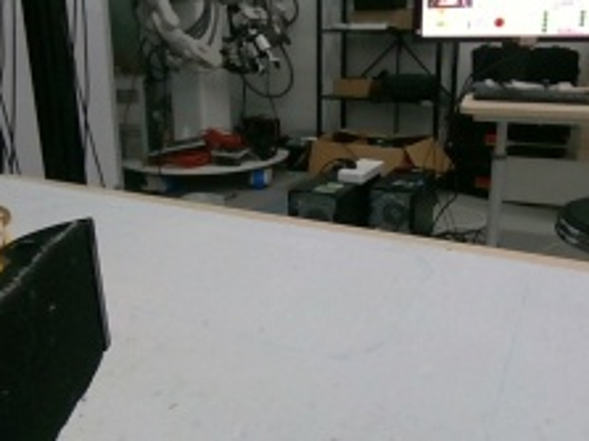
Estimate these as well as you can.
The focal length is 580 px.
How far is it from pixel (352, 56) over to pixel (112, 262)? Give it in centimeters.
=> 323.9
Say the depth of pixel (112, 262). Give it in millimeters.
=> 471
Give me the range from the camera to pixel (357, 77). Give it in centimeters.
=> 326.5
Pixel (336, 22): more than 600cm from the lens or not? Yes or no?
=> No.
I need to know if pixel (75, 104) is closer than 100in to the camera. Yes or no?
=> Yes.
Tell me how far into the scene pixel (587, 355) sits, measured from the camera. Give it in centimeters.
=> 32.5
